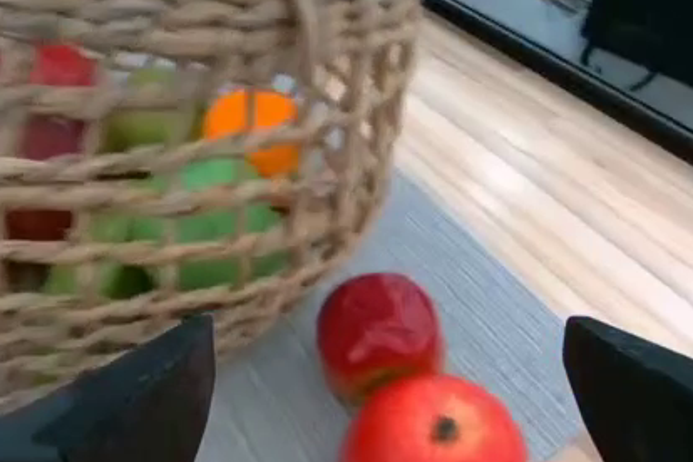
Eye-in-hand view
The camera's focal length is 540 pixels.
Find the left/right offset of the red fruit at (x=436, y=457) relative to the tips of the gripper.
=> Right by 0.8in
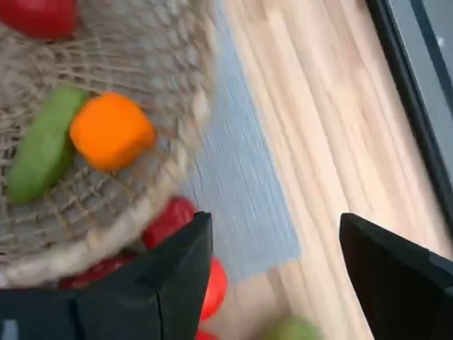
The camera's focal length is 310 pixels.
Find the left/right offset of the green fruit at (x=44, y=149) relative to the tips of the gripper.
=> Left by 8.2in
